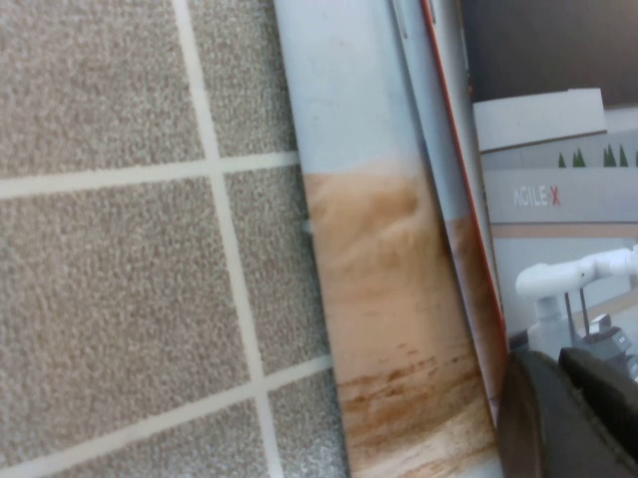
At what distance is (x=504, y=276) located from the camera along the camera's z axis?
0.124 m

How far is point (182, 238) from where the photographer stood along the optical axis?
97mm

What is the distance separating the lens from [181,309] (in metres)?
0.096

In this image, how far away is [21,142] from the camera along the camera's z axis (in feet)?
0.278

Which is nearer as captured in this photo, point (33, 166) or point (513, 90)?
point (33, 166)

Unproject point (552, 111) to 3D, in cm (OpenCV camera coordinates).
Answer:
(4.9, -2.8, 12.4)

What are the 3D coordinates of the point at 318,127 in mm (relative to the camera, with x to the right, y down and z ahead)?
(1, -22, 111)

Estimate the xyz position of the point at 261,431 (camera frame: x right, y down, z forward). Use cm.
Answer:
(-0.9, 3.1, 10.3)

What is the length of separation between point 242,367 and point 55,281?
0.109ft

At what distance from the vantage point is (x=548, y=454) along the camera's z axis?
7.6cm

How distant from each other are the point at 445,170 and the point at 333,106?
1.09 inches

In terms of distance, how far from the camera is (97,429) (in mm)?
87

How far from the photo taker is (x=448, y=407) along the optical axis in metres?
0.123

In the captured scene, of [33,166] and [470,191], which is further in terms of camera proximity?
[470,191]

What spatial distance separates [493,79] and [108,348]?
0.090m

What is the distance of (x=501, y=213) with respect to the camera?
0.124m

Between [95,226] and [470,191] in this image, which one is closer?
[95,226]

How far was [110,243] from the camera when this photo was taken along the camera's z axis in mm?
90

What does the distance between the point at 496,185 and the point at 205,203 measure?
6.1cm

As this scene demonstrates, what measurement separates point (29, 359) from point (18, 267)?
13 mm
